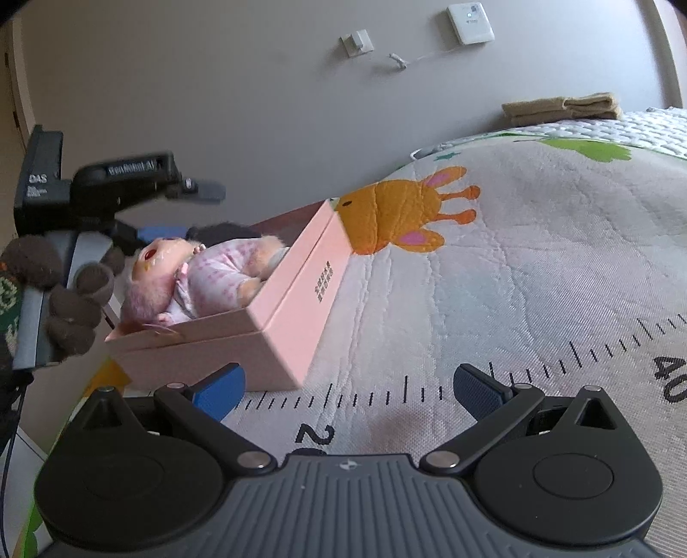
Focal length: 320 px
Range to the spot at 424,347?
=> approx. 197 millimeters
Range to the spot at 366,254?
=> approx. 338 millimeters
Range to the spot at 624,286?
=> approx. 151 millimeters
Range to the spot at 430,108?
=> approx. 902 millimeters
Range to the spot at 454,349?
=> approx. 184 millimeters
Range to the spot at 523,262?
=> approx. 221 millimeters
